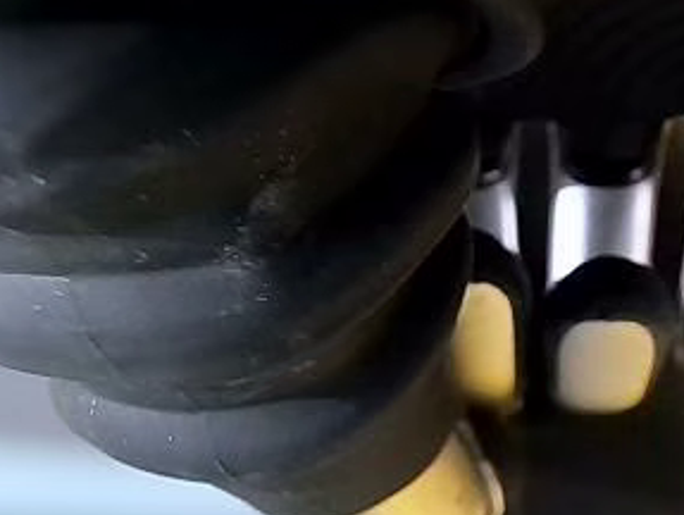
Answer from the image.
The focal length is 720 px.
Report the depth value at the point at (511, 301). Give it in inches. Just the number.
4.2
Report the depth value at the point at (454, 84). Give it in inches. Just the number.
2.9
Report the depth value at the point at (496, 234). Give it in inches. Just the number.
4.4
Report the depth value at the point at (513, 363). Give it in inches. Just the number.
4.3
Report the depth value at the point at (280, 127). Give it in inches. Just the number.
2.2
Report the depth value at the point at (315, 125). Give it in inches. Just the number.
2.3
